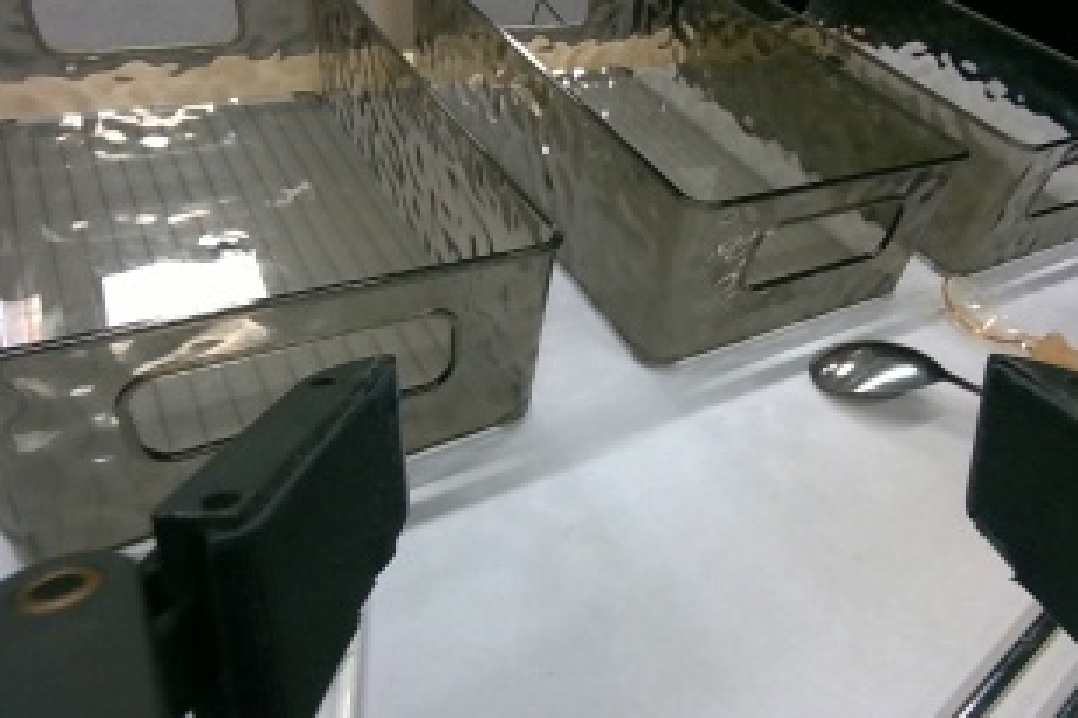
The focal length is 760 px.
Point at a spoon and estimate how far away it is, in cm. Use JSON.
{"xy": [862, 369], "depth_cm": 31.2}
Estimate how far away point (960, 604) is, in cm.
24.2
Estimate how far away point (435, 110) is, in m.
0.275
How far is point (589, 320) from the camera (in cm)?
31.5
